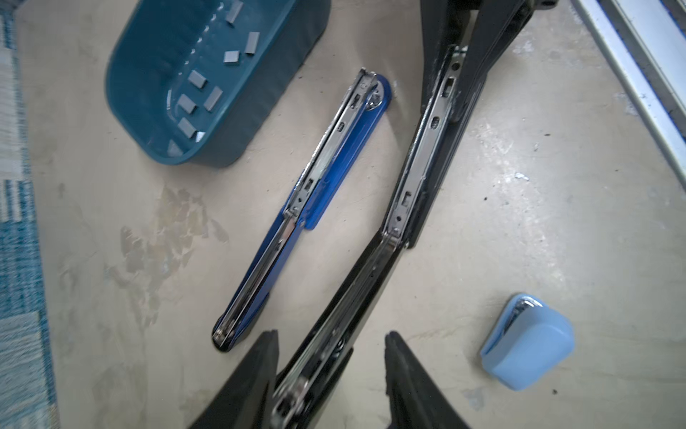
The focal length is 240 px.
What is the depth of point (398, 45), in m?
0.229
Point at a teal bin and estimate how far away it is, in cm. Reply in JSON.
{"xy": [191, 102], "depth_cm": 29.1}
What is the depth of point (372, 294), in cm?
17.0
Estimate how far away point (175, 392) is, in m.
0.278
